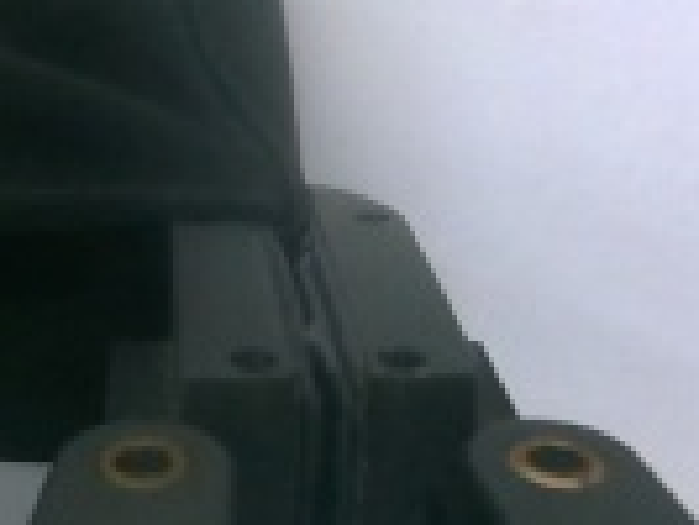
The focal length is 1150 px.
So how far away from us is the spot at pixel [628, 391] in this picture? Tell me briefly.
Close to 15.0 centimeters.
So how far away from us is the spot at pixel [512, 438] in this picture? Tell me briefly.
Close to 7.5 centimeters.
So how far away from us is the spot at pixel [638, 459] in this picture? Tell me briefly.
Close to 7.3 centimeters.
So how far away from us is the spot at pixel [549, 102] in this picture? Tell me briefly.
Close to 17.7 centimeters.
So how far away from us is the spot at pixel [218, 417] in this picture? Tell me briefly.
Close to 7.9 centimeters.
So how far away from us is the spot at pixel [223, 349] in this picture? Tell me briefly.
Close to 8.2 centimeters.
